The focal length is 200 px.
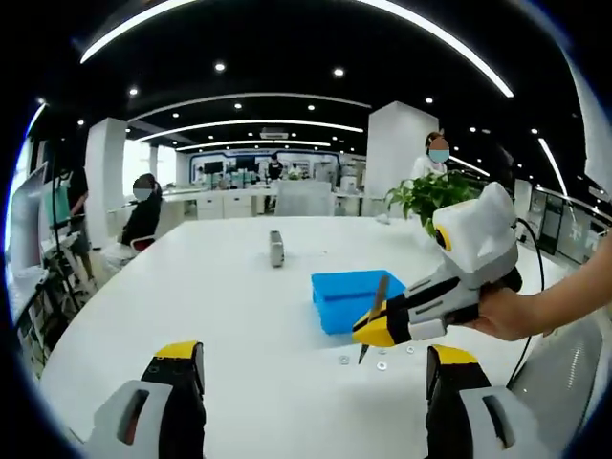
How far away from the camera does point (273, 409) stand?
0.17 m

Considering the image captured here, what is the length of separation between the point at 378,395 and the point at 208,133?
6.24m

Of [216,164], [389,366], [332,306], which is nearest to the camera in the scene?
[389,366]

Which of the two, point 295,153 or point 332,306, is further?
point 295,153

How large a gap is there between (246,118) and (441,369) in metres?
5.18

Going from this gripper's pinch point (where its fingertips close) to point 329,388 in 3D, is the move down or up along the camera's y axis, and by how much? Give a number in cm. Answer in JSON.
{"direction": "down", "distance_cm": 11.8}

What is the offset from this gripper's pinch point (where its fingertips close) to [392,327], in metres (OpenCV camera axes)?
(0.065, 0.014, 0.050)

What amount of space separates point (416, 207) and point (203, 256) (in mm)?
776

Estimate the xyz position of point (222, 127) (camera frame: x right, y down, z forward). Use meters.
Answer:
(-2.545, -3.227, 4.261)

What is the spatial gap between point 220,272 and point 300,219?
650mm

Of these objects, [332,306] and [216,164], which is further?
[216,164]

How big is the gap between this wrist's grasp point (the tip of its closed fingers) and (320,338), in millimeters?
201

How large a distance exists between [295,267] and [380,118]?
3719 mm

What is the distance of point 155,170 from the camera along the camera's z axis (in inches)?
145.25

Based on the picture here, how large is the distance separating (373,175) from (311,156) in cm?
219.9

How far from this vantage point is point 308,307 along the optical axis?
0.38 metres

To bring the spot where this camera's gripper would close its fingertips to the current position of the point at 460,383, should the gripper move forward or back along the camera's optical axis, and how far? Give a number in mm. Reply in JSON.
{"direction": "back", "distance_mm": 62}

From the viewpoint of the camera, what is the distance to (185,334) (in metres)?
0.26

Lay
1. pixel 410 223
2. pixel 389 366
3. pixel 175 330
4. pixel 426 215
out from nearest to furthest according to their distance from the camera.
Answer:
1. pixel 389 366
2. pixel 175 330
3. pixel 426 215
4. pixel 410 223

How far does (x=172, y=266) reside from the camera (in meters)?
0.48

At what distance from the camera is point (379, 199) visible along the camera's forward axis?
3010 millimetres

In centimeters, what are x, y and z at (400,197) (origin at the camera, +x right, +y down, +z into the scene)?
(33.2, -20.4, 74.7)

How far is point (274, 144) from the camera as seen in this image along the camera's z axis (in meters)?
4.81

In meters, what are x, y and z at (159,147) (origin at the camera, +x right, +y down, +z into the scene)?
(-4.202, -2.671, 3.621)

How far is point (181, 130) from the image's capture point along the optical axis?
337.5 centimetres

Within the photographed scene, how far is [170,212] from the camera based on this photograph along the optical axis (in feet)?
8.70

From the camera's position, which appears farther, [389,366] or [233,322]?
[233,322]
